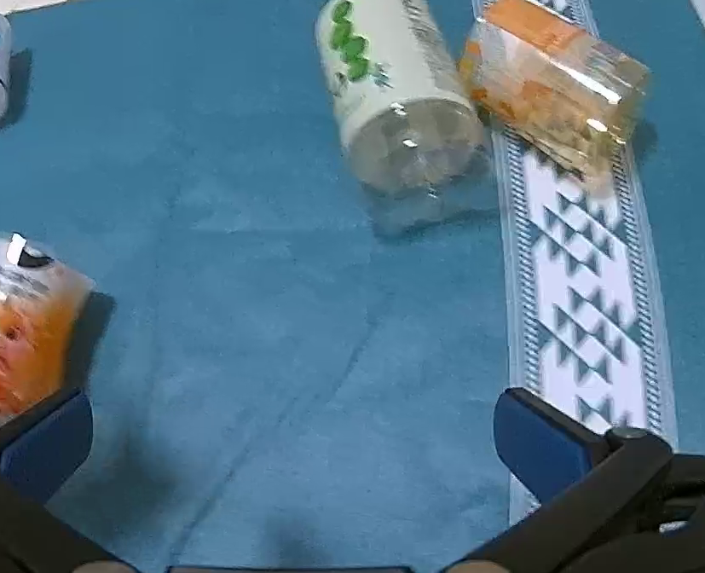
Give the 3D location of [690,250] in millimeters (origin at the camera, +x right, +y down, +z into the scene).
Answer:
(161, -15, 271)

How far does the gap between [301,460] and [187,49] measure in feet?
0.874

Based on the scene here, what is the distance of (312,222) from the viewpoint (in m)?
0.309

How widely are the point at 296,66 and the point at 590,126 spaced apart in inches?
6.96

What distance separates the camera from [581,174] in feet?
0.982

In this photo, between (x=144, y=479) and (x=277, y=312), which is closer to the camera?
(x=144, y=479)

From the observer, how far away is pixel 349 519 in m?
0.248

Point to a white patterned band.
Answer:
(578, 231)

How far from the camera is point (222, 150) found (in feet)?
1.105

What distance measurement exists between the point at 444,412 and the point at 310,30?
0.242m

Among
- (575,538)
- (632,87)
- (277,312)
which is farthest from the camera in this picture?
(277,312)

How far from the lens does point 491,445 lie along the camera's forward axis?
0.253 meters

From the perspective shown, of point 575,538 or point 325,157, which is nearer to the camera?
point 575,538

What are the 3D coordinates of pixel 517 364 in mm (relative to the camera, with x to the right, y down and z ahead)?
(71, 34, 266)

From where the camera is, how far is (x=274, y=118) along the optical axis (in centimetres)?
34.1

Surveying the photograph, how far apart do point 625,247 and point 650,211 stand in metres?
0.025

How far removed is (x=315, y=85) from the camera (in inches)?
13.65

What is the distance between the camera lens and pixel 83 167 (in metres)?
0.348
